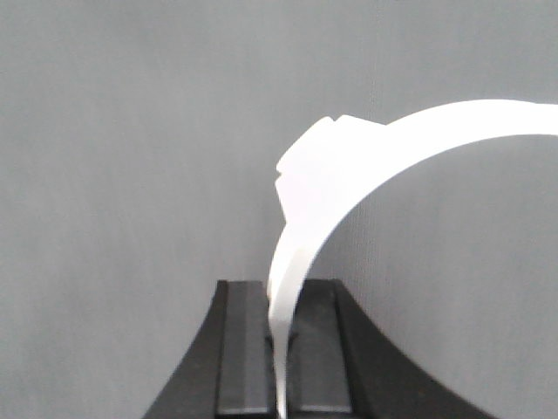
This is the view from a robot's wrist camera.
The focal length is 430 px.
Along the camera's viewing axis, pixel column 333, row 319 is 10 centimetres out.
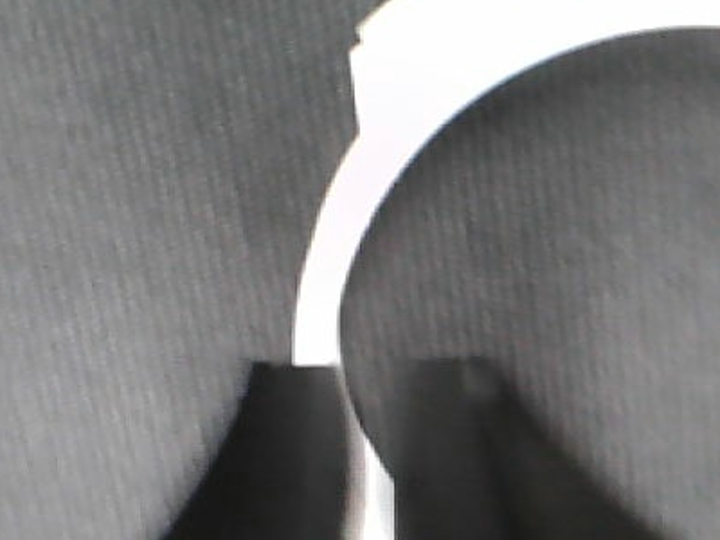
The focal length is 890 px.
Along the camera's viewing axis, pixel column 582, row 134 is 15 centimetres out.
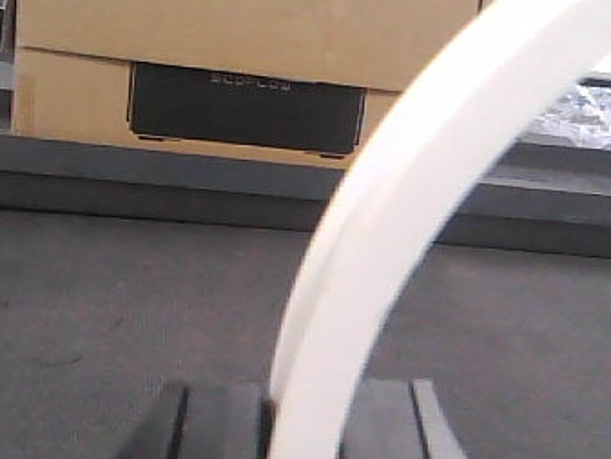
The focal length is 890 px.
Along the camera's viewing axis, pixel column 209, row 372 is 69 centimetres out.
